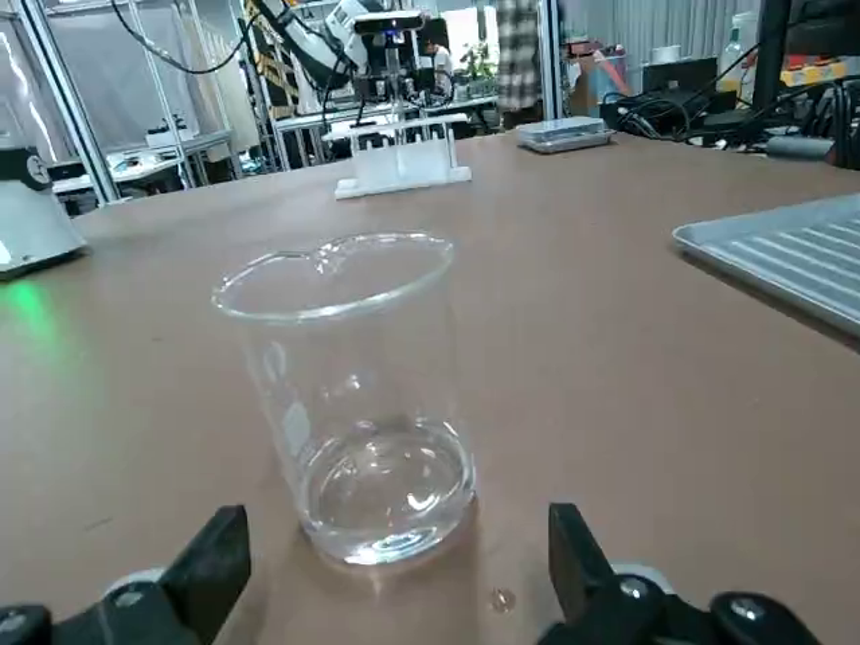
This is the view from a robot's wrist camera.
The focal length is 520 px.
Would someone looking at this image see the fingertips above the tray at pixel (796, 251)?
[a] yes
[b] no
[b] no
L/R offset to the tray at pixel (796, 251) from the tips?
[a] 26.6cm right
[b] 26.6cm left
[a] 26.6cm right
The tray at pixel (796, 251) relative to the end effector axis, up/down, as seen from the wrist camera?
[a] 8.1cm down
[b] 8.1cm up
[b] 8.1cm up
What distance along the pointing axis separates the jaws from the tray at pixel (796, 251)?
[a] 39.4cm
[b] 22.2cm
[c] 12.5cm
[b] 22.2cm
